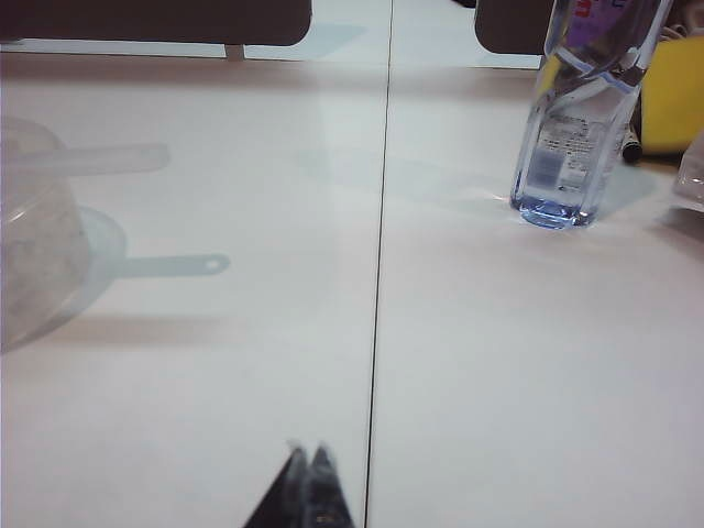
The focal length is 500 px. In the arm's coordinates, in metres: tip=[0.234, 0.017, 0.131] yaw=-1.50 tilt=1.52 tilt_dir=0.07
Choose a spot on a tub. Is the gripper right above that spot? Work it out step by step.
Tub: pixel (33, 253)
Spot straight below the gripper: below the image
Gap right in the image ~ -0.163 m
Gap up in the image ~ 0.158 m
Image right, in the arm's axes = (cos(yaw), sin(yaw)) = (cos(-1.50), sin(-1.50)) = (0.071, -0.997)
Image up, in the arm's axes = (-sin(yaw), cos(yaw)) = (0.997, 0.071)
Move = gap right * image right + gap up * image up = -0.163 * (0.071, -0.997) + 0.158 * (0.997, 0.071) = (0.146, 0.174) m
Goal = tip + move = (0.234, 0.017) + (0.146, 0.174) = (0.380, 0.191) m
Length of the move = sqrt(0.146**2 + 0.174**2) = 0.227 m
Lined up (within 0.02 m)? 0.227 >= 0.02, so no
